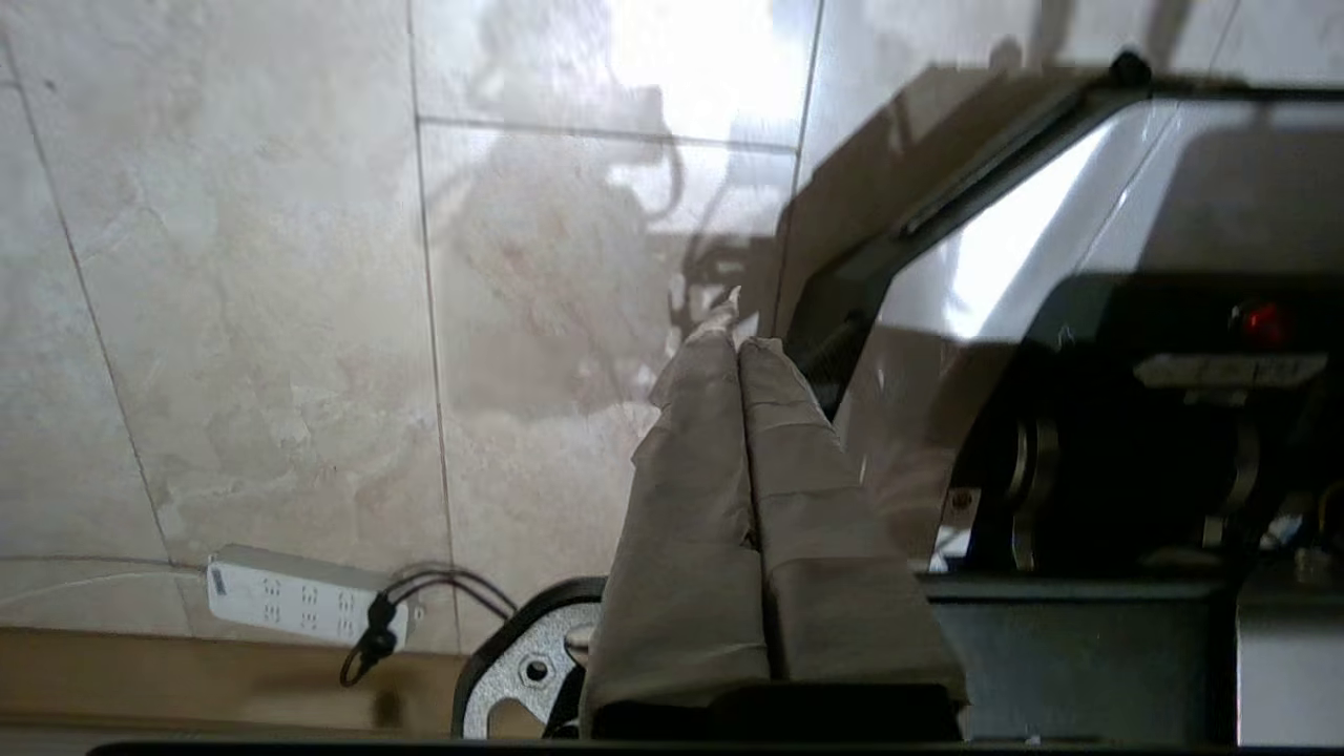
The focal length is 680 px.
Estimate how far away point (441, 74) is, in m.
0.574
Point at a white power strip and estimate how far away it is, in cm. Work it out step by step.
Position in the image: (277, 591)
Edges: (207, 577), (366, 610)
Apparent size = sqrt((366 - 207)**2 + (610 - 577)**2) = 162 px
Physical size ~ 19.1 cm
Depth = focal length * physical size / apparent size = 680 * 19.1 / 162 = 80.2 cm
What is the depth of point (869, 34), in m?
0.556
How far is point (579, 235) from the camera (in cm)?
63.1
